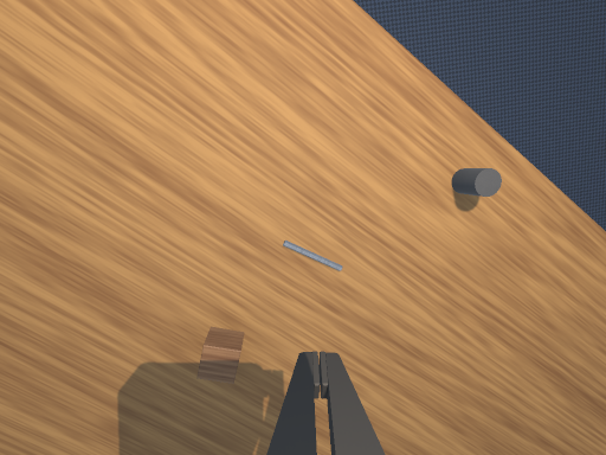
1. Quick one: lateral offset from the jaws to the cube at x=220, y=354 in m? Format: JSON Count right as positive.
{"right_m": -0.072}
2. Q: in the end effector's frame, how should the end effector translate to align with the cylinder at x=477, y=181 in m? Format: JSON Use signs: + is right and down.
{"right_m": 0.129, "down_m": -0.034}
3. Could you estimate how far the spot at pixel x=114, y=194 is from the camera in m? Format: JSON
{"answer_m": 0.240}
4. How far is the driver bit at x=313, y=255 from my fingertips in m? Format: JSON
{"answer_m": 0.137}
